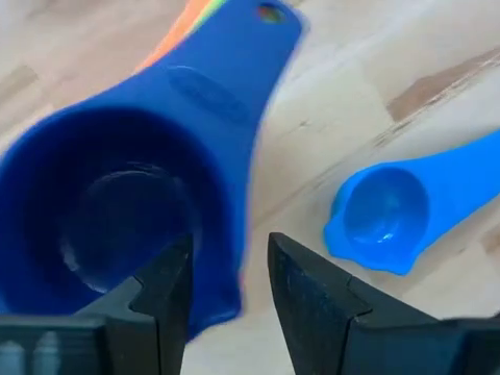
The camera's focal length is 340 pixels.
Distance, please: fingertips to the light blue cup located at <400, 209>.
11.6 centimeters
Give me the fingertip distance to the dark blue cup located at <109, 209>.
6.5 centimeters
